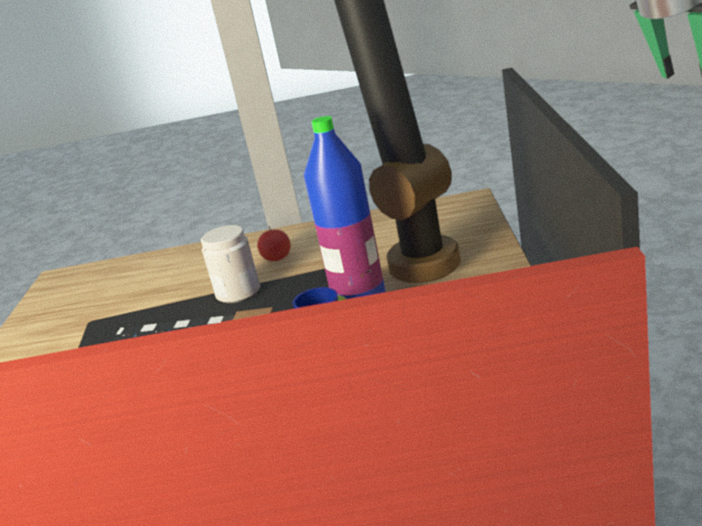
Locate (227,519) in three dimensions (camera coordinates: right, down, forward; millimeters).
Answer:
(-131, 273, 856)

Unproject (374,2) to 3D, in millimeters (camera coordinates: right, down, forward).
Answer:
(35, -387, 1193)

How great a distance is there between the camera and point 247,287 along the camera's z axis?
4.550ft

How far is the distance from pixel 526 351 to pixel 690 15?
41.9 centimetres

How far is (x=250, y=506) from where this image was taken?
2.785 ft

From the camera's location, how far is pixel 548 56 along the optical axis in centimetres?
481.8

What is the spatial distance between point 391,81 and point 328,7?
508.0cm

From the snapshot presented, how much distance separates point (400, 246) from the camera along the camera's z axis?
4.451 feet

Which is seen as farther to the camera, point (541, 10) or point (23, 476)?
point (541, 10)

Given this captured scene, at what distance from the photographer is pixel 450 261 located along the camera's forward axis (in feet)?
4.36

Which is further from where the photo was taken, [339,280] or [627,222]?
[339,280]

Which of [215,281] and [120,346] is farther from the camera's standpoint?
[215,281]

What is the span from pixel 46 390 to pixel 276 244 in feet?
2.43

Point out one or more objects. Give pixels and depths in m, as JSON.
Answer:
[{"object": "jar", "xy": [230, 264], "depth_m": 1.360}]

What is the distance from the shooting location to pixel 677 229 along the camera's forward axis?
2.81 m

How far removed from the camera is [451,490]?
84.7 centimetres

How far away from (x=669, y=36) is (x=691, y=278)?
2212mm

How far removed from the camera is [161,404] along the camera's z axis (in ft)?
2.60
